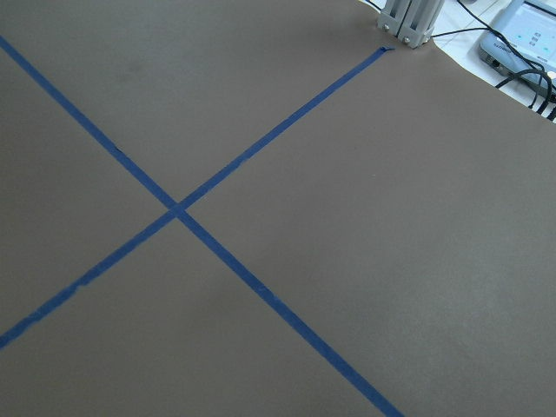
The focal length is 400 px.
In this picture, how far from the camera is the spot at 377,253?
370 mm.

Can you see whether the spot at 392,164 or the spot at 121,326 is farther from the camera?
The spot at 392,164.

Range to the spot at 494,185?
425 mm.

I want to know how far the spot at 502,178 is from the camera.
431 mm.

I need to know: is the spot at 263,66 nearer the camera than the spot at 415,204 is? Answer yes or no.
No.

